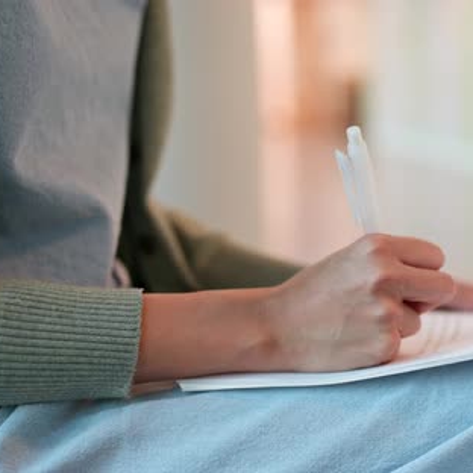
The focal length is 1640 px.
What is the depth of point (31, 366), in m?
0.894
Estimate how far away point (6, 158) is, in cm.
94.2
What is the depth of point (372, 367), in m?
0.938
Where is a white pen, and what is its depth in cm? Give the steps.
Pixel: (361, 182)
Edge pixels: (352, 126), (370, 232)
Size in pixels = √((370 - 352)² + (232 - 126)²) = 108 px
Physical size ≈ 6.2 cm
Distance = focal length · physical size / size in pixels = 1640 · 6.2 / 108 = 94.1 cm
